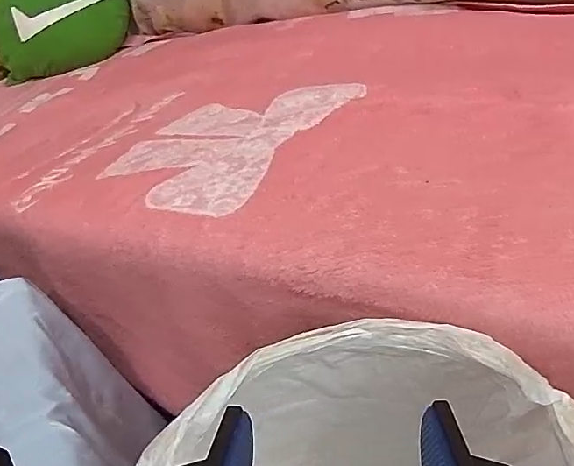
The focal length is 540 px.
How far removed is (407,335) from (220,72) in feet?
1.879

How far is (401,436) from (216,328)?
0.557 feet

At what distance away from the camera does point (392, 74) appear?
1.989 ft

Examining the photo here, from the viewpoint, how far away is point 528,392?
256mm

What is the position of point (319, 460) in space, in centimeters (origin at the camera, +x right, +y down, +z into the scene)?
(2.2, 16.5, 37.0)

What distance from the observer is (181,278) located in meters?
0.425

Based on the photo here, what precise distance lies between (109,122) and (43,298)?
12.20 inches

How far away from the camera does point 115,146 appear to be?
624 millimetres

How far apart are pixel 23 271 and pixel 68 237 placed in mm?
170

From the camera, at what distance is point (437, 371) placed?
313mm

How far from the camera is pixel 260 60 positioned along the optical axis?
2.525ft

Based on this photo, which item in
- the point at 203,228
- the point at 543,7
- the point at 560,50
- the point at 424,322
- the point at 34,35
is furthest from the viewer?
the point at 34,35

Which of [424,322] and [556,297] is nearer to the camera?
[556,297]

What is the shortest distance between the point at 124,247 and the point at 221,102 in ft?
0.891

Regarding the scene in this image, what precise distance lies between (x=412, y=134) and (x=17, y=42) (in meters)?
1.062

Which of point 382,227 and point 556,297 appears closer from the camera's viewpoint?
point 556,297

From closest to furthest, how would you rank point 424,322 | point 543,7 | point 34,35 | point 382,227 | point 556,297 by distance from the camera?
point 556,297 → point 424,322 → point 382,227 → point 543,7 → point 34,35

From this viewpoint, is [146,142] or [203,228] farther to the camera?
[146,142]

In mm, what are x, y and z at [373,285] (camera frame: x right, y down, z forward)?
(54, 33, 334)

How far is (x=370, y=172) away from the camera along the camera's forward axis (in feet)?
1.433

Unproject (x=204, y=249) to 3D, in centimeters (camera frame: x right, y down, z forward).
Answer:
(-6.2, 1.2, 40.7)

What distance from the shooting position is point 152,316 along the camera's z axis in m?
0.476

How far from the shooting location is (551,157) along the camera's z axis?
1.303ft
